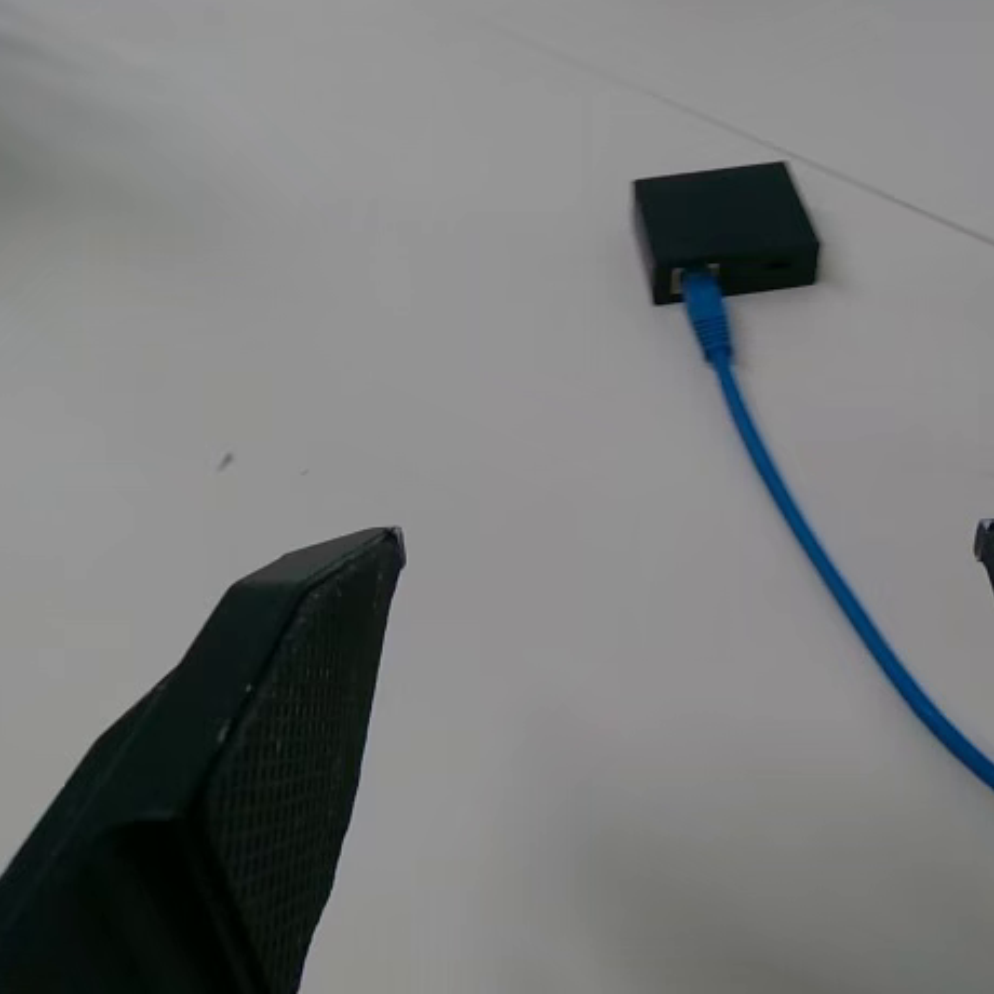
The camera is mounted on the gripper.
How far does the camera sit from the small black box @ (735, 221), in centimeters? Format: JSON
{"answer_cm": 27.5}
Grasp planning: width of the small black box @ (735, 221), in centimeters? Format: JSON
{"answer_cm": 5.5}
